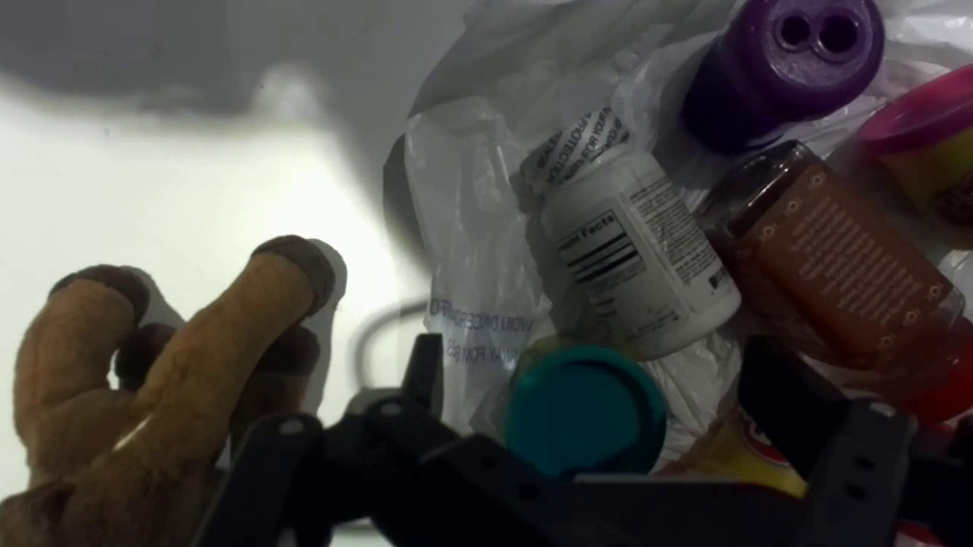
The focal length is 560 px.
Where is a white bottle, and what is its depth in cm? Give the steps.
Pixel: (645, 259)
Opposite edges: (560, 131), (693, 341)
Span in pixels = √((693 − 560)² + (341 − 131)²) = 249 px
Actual span ≈ 8.2 cm
Distance = focal length × actual span / span in pixels = 560 × 8.2 / 249 = 18.4 cm
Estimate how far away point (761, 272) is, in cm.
19.2
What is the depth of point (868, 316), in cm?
18.8
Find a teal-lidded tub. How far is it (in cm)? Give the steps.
Pixel: (586, 409)
Opposite edges: (505, 411), (666, 411)
Span in pixels = 666 − 505 = 161 px
Actual span ≈ 5.1 cm
Distance = focal length × actual span / span in pixels = 560 × 5.1 / 161 = 17.7 cm
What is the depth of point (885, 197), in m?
0.23
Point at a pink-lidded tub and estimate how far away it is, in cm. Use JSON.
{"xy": [923, 144], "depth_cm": 19.4}
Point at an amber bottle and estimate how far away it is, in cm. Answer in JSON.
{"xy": [843, 259], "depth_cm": 18.7}
